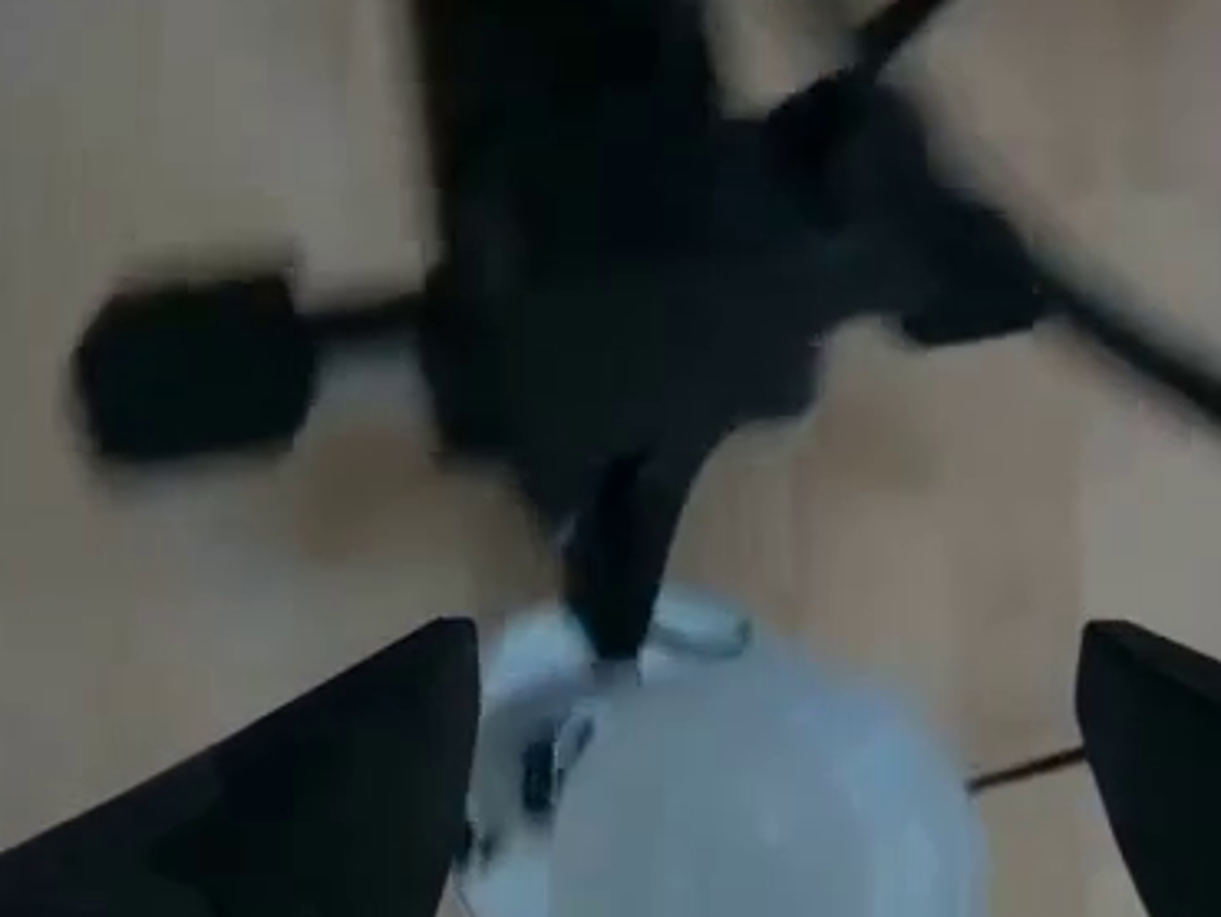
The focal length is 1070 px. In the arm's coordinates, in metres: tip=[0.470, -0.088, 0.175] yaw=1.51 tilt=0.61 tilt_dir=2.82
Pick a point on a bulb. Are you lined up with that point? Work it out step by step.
Bulb: at (744, 855)
Going straight down, the gripper lands at: (705, 667)
Error right in the image ≈ 0.002 m
Error up in the image ≈ -0.023 m
Image right, in the arm's axes = (cos(yaw), sin(yaw)) = (cos(1.51), sin(1.51)) = (0.061, 0.998)
Image up, in the arm's axes = (-sin(yaw), cos(yaw)) = (-0.998, 0.061)
Move = error right · image right + error up · image up = 0.002 · (0.061, 0.998) + (-0.023) · (-0.998, 0.061) = (0.023, 0.001) m
New position = tip + move = (0.470, -0.088) + (0.023, 0.001) = (0.493, -0.087) m
Length of the move = √(0.023² + 0.001²) = 0.023 m
Lined up (within 0.02 m)? 0.023 ≥ 0.02, so no
